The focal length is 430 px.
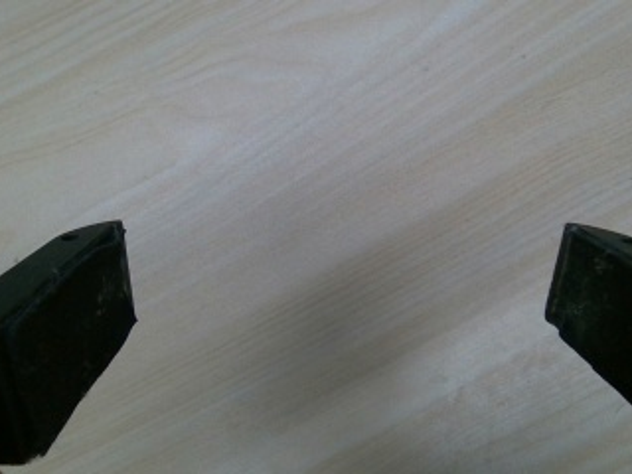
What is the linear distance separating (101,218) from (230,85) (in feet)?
0.240

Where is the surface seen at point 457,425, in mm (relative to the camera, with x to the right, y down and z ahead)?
(49, 65, 149)

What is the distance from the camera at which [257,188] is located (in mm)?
165

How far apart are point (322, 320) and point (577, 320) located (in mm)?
87

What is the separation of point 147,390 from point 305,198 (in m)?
0.092

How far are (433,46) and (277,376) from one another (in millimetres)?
140

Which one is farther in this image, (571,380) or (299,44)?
(299,44)

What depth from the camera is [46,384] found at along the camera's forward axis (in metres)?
0.065

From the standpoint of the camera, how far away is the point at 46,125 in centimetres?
17.4

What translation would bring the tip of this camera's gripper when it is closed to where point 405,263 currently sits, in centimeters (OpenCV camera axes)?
(2.5, 0.8, 4.6)

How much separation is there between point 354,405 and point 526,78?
13.9cm

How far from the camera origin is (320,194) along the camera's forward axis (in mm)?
163

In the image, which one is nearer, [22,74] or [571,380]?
[571,380]

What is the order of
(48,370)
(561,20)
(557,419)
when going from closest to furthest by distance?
(48,370) < (557,419) < (561,20)

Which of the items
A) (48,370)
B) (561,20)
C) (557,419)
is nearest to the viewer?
(48,370)

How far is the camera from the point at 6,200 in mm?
170

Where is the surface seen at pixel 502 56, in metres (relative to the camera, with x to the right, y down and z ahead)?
(0.073, -0.071, 0.167)

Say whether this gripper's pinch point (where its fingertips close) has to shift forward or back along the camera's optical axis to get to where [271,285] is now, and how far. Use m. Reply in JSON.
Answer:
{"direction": "forward", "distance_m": 0.048}

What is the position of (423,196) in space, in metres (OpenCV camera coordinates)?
(0.040, -0.015, 0.161)

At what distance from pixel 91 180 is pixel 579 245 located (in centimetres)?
16.6

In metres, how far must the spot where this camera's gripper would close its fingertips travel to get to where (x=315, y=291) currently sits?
0.051

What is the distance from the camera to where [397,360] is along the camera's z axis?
0.502ft

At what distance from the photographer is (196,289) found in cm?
16.1

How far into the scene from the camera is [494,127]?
0.536 ft

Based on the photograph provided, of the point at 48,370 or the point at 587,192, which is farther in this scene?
the point at 587,192

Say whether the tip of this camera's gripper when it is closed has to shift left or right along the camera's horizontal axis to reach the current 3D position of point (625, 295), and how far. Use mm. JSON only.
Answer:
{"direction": "right", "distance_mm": 45}

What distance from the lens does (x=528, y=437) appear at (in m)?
0.147
